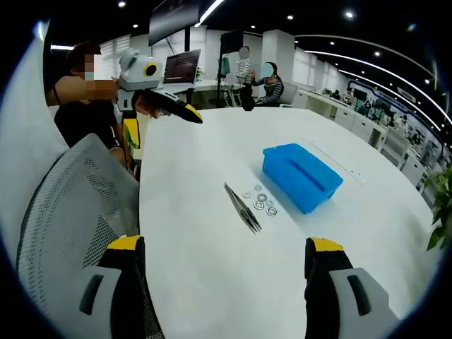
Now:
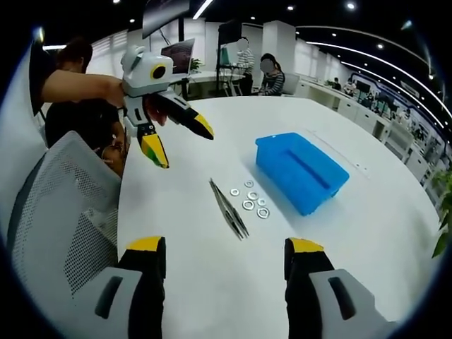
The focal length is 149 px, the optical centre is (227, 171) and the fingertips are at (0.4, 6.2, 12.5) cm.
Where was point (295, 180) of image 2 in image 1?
[296, 184]
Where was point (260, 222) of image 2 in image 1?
[269, 218]
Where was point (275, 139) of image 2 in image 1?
[278, 149]
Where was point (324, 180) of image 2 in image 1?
[321, 184]
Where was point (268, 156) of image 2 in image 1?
[273, 164]
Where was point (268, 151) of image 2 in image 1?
[273, 160]
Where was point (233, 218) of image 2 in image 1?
[248, 215]
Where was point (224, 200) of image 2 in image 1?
[239, 200]
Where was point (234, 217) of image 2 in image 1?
[248, 215]
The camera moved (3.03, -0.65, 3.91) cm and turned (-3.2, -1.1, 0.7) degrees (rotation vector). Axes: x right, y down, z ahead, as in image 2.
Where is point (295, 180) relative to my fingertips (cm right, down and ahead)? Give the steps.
Same point in image 1: (296, 184)
Lens distortion: small
Corrected for the turn = (296, 184) rotated by (3.2, 1.1, -0.7) degrees = (299, 175)
Disparity in y = 175 − 180 = -5 px, too small to triangulate
Estimated depth ≈ 20.9 cm
Right of the camera ≈ 10.3 cm
Down from the camera ≈ 1.3 cm
Offset = (right, down, depth) − fingertips = (10.3, 1.3, 20.9) − (0.4, 6.2, 12.5) = (9.9, -4.9, 8.4) cm
Would closing now pinch that exact spot? no
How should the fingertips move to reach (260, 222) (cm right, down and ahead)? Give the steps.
Same point in image 1: (269, 218)
Lens distortion: too large to triangulate
Estimated depth ≈ 20.5 cm
Right of the camera ≈ 4.7 cm
Down from the camera ≈ 7.3 cm
Offset = (right, down, depth) − fingertips = (4.7, 7.3, 20.5) − (0.4, 6.2, 12.5) = (4.3, 1.1, 8.0) cm
Would closing now pinch that exact spot? no
